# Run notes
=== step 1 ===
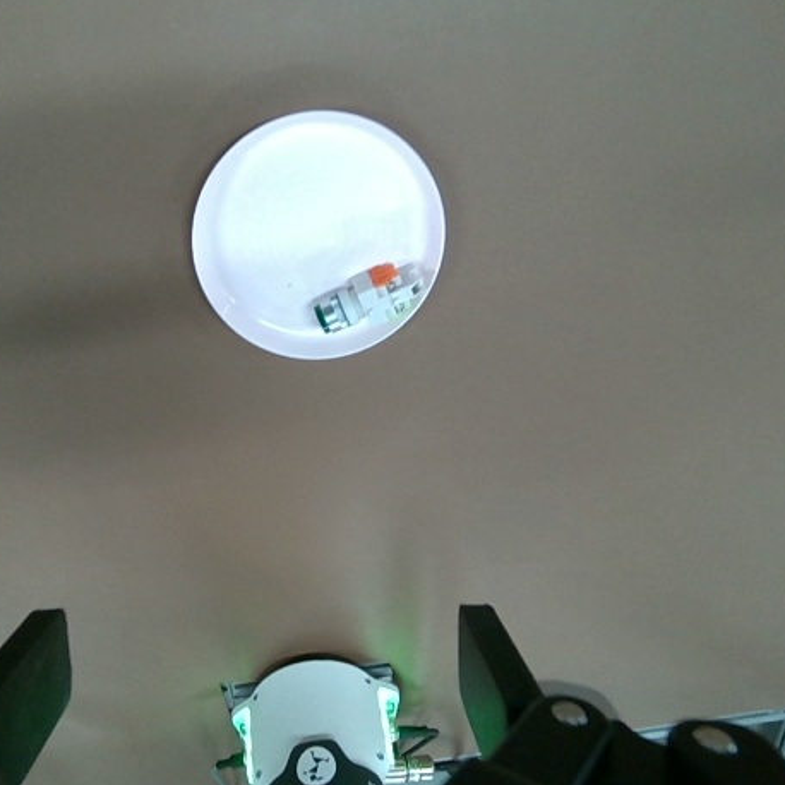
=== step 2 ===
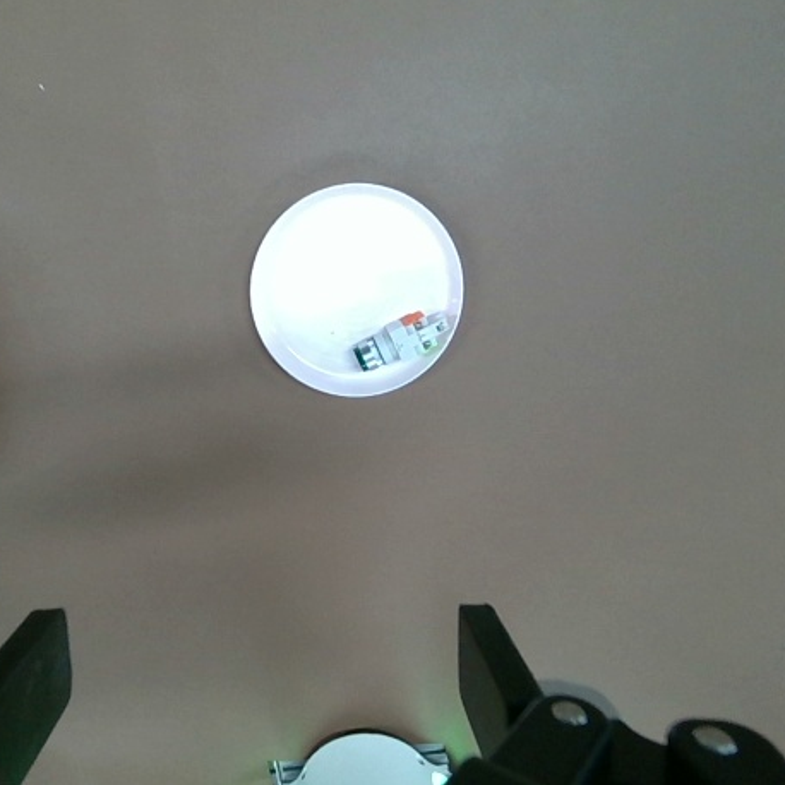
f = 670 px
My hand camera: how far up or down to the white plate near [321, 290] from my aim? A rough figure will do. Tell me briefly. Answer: Move 9 centimetres up.
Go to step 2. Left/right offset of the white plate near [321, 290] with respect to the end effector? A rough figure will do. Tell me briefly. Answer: Best guess: 3 centimetres to the right.
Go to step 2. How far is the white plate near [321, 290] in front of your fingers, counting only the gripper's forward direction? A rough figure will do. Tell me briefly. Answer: About 44 centimetres.
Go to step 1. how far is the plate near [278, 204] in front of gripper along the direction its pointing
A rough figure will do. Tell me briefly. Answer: Something like 34 centimetres.
